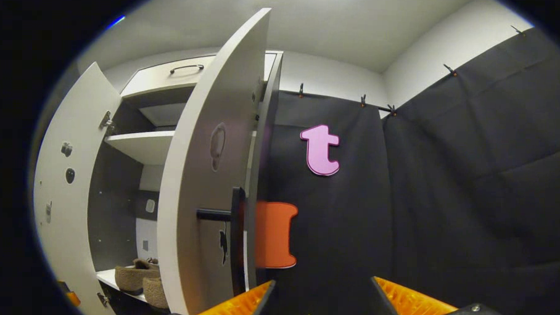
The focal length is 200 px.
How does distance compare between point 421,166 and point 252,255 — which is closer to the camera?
point 252,255

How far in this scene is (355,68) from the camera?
1704 millimetres

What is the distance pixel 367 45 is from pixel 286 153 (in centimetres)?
150.2

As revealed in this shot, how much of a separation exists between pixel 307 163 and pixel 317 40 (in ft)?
4.807

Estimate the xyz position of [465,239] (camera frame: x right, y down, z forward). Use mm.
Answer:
(566, 266, 349)

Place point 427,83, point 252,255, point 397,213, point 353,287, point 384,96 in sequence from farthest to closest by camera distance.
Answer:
point 384,96, point 427,83, point 397,213, point 353,287, point 252,255

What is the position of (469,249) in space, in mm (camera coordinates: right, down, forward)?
(565, 295, 319)

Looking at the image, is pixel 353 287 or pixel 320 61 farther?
pixel 320 61

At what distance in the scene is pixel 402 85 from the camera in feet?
4.262

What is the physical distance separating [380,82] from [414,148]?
49.75 inches

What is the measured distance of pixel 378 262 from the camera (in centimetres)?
59.9

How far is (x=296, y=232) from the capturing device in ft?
2.256

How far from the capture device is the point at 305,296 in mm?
553

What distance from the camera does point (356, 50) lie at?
1.519 metres

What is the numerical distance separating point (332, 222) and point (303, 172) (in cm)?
25.9

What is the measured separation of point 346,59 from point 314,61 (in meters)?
0.328

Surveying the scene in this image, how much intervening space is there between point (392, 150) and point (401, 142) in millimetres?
66

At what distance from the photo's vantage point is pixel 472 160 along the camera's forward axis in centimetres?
41.0

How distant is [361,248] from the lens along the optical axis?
2.086ft

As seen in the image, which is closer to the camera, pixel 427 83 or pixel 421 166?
pixel 421 166

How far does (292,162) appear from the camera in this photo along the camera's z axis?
829 millimetres

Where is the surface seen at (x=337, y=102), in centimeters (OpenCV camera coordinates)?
(29.4, -34.8, 100.6)

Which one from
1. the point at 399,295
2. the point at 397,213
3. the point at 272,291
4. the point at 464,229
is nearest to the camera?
the point at 399,295
